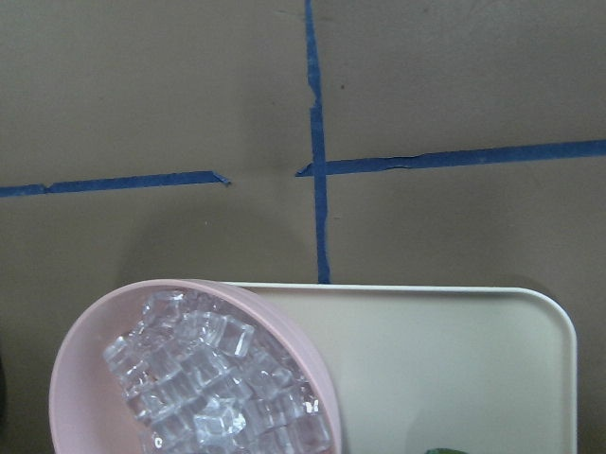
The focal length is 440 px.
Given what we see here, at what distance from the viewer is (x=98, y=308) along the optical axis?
28.0 cm

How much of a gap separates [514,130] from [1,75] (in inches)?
17.86

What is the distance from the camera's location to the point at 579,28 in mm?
273

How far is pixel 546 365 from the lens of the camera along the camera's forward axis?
11.43 inches

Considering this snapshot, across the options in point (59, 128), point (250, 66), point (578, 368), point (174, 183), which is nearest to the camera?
point (578, 368)

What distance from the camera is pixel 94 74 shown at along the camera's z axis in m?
0.38

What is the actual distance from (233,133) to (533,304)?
250 millimetres

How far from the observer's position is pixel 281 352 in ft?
0.93

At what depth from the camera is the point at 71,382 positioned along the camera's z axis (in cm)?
30.2

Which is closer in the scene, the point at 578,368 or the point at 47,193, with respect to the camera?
the point at 578,368

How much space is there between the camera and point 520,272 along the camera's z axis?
11.57 inches

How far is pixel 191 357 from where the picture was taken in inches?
11.98

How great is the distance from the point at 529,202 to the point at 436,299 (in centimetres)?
8.9

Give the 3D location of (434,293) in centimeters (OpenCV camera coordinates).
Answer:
(9.2, 4.8, 30.9)

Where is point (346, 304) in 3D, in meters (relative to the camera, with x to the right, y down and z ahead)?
(0.032, 0.059, 0.330)

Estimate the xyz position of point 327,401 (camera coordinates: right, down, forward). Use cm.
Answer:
(1.3, 10.0, 24.9)

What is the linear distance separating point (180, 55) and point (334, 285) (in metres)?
0.22

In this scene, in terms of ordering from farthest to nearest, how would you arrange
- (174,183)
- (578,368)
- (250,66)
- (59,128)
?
(59,128), (174,183), (250,66), (578,368)

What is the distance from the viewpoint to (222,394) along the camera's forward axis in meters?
0.30

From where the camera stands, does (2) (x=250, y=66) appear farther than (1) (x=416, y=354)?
Yes

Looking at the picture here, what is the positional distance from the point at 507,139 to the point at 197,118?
0.23 m

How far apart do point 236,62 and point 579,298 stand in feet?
0.97
